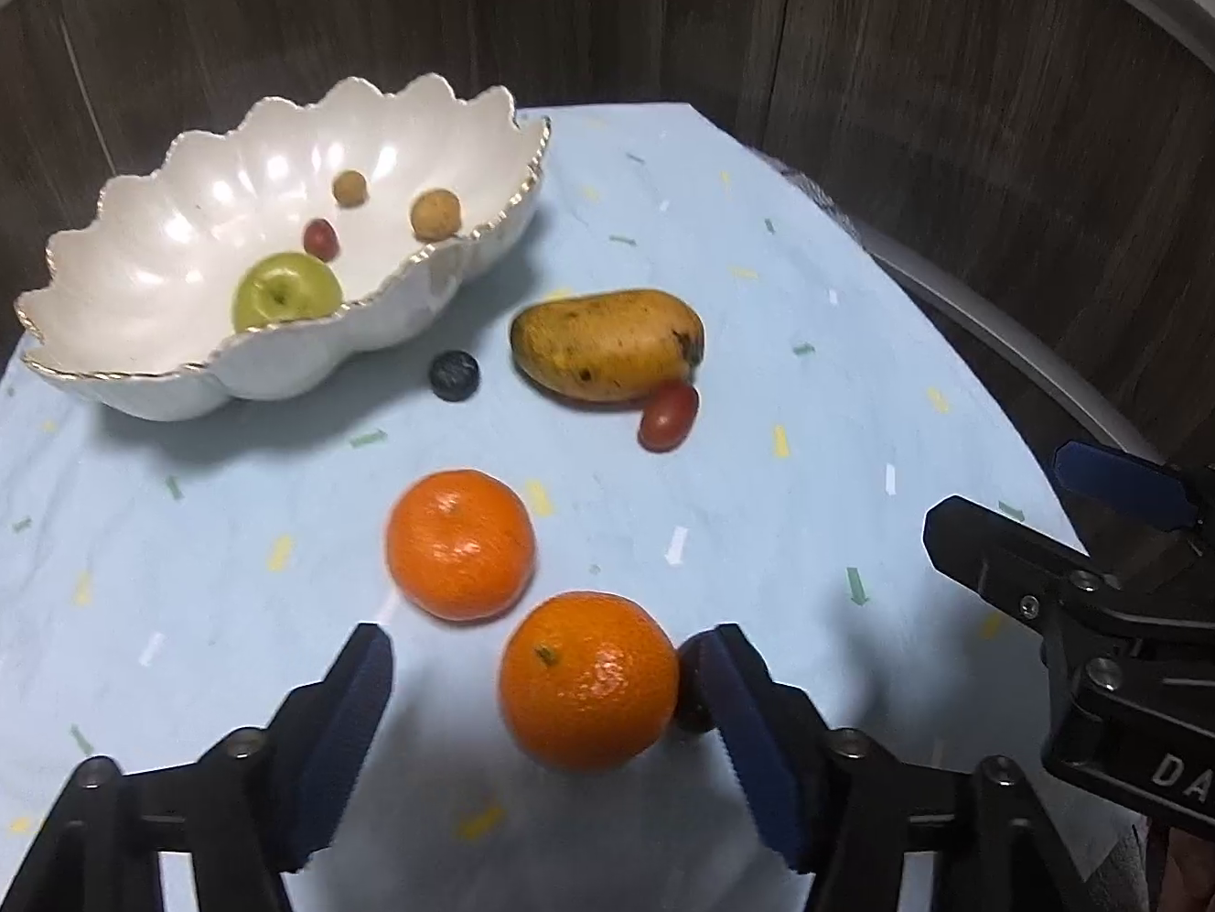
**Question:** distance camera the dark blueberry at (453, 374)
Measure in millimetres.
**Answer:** I'd estimate 216 millimetres.

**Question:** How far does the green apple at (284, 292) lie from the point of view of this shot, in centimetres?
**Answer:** Roughly 19.4 centimetres.

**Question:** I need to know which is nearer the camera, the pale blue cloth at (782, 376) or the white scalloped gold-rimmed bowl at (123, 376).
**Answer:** The white scalloped gold-rimmed bowl is nearer.

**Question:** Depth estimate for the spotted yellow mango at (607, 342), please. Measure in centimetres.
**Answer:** I'd estimate 19.5 centimetres.

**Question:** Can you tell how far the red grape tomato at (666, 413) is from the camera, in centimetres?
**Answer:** Estimated at 19.9 centimetres.

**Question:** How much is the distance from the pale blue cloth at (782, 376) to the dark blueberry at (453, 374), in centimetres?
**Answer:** Looks like 13.8 centimetres.

